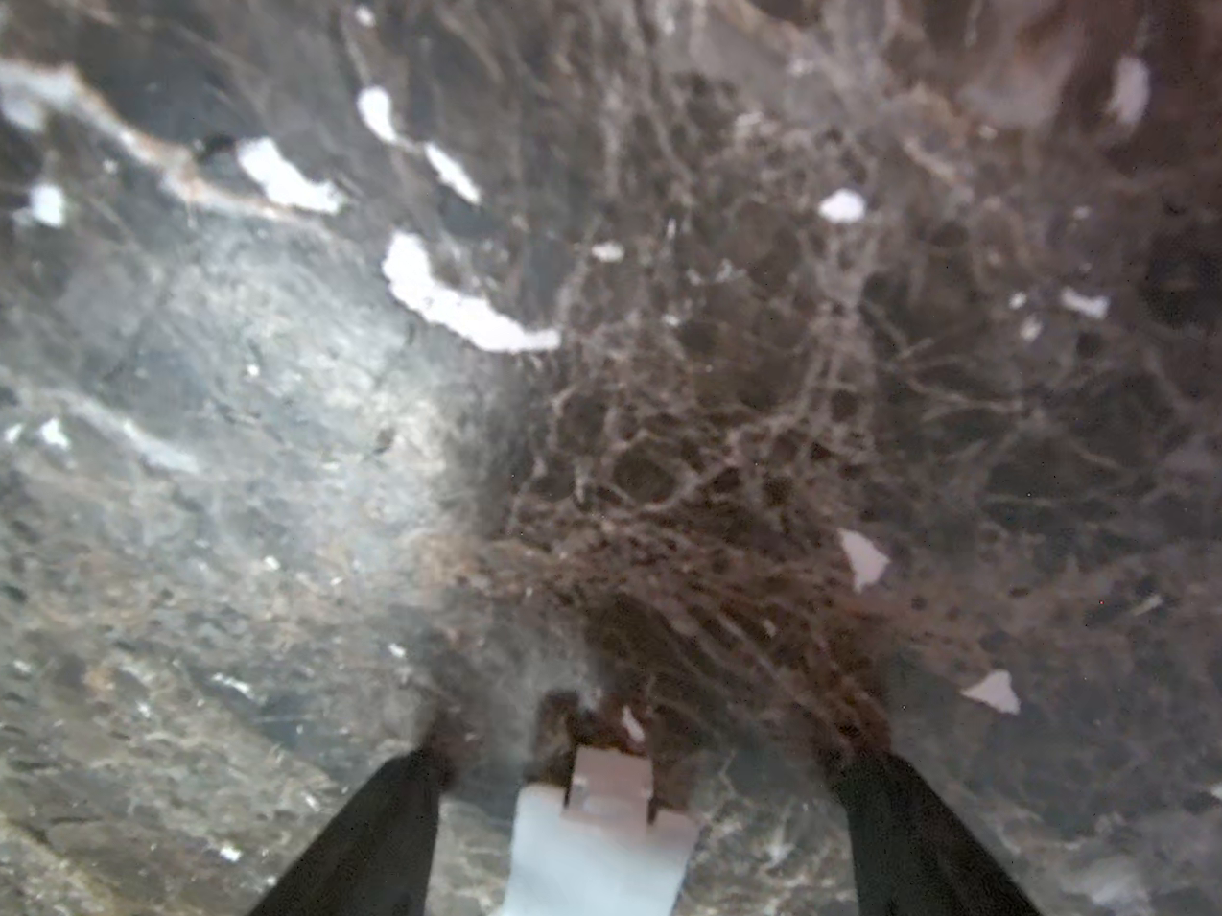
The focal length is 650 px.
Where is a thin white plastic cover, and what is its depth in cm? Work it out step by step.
Position in the image: (598, 866)
Opposite edges: (512, 859), (681, 884)
Size in the image = √((681 − 512)² + (884 − 859)²) = 171 px
True size ≈ 2.4 cm
Depth = focal length × true size ÷ size in the image = 650 × 2.4 ÷ 171 = 9.1 cm
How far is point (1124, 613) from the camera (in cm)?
8.4
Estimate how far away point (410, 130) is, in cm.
6.8
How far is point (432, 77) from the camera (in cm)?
6.7
